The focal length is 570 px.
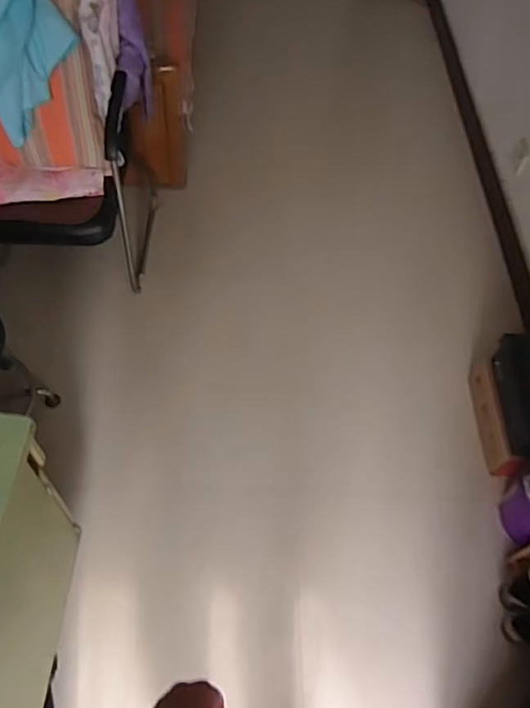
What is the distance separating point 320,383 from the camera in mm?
1768

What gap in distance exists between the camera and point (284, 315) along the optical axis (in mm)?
1924

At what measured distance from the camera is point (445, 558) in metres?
1.481

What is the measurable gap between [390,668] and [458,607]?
22.0 centimetres

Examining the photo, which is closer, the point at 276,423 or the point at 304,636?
the point at 304,636

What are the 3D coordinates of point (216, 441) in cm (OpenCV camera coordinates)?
(-14.8, 26.0, 167.7)

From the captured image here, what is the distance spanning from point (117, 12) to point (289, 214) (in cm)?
94.2

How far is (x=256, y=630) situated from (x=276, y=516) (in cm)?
29.1

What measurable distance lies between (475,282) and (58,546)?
5.155ft

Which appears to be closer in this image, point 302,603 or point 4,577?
point 4,577

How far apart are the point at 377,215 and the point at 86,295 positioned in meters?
1.145

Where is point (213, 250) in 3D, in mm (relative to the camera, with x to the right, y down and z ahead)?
(-194, -369, 2080)

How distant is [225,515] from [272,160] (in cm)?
162.2

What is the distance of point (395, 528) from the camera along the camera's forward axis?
4.967 ft

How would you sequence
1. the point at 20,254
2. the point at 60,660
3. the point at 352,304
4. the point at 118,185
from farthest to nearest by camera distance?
the point at 352,304
the point at 20,254
the point at 118,185
the point at 60,660

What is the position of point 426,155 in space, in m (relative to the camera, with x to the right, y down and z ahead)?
(0.669, -0.836, 2.611)

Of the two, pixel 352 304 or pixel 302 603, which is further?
pixel 352 304

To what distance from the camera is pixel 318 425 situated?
5.550ft

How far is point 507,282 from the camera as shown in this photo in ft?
6.696

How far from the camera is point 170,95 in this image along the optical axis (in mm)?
1964

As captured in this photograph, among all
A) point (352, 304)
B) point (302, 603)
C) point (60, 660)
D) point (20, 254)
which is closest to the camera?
point (60, 660)

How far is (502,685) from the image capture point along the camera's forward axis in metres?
1.334

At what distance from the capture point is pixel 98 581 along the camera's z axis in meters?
1.389
